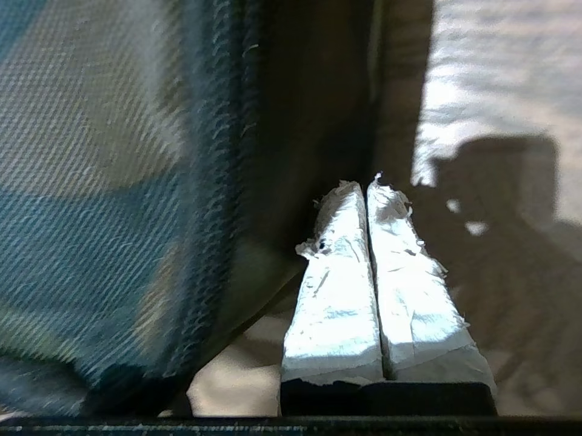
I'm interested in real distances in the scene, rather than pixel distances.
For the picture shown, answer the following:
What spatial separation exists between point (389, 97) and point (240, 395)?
221 mm

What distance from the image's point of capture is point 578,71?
188mm

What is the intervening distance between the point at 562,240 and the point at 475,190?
2.12 inches

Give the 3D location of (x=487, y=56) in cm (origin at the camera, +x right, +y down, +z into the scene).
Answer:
(10.6, -8.8, 20.2)

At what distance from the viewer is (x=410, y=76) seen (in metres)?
0.22

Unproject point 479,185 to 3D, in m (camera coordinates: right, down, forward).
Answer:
(0.106, -0.018, 0.211)

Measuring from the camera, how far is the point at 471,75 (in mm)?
206

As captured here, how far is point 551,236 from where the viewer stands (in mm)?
201

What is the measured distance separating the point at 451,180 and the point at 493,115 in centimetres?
4.1

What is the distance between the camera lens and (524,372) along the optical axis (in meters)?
0.21

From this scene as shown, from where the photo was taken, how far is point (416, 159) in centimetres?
22.0

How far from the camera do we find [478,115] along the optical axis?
207 millimetres

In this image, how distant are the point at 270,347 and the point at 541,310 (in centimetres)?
16.6

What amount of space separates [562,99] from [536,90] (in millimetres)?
14

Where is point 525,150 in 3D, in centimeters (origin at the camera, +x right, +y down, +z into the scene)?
(12.8, -3.7, 20.1)

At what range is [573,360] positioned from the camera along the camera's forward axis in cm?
20.5

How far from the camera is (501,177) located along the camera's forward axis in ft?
0.68
